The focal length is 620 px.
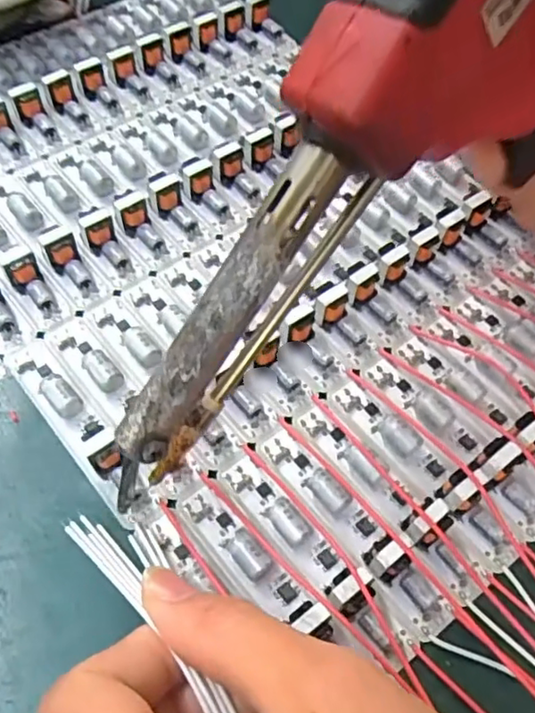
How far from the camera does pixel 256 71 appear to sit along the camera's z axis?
29.5 centimetres

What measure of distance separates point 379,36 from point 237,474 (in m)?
0.12

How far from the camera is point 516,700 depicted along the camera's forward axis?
0.15m

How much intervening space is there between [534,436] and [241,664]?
4.49 inches

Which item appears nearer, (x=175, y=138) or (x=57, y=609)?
(x=57, y=609)

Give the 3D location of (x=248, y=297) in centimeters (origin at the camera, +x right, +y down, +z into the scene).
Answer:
(-0.4, -1.2, 14.4)

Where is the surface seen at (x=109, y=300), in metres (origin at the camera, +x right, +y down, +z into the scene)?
(-0.056, -0.017, 0.220)

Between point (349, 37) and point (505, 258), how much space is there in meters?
0.14

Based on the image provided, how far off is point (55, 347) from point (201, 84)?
14.9 centimetres

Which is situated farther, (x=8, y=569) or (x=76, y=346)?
(x=76, y=346)

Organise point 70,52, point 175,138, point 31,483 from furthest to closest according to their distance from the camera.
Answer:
point 70,52 > point 175,138 > point 31,483

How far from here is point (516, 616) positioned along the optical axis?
0.17 meters

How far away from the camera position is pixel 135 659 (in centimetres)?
12.6

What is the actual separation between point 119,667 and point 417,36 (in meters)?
0.14

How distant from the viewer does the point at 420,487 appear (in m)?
0.18

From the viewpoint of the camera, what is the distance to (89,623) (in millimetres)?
161

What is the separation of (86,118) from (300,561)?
0.20 metres

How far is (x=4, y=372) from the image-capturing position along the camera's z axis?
203 millimetres

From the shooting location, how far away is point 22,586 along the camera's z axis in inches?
6.50

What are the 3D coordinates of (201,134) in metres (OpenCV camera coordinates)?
(-0.027, -0.089, 0.266)

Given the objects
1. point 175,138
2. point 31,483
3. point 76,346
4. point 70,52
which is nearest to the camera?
point 31,483

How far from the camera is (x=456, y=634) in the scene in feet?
0.53

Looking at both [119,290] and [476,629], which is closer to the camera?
[476,629]
